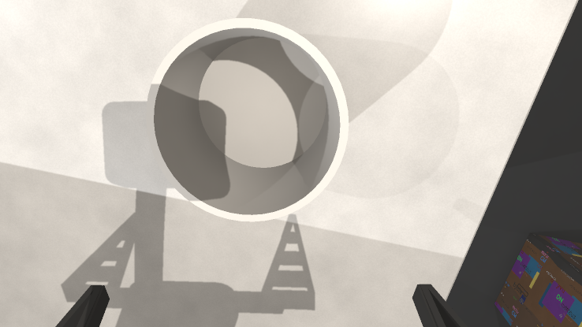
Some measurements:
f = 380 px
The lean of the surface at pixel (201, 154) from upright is 3 deg.
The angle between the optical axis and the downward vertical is 17 deg.
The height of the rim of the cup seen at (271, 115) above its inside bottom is 0.064 m.
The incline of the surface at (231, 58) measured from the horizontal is 0 deg.
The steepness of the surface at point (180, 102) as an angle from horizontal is 88 deg.
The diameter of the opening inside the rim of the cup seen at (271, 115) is 0.080 m.
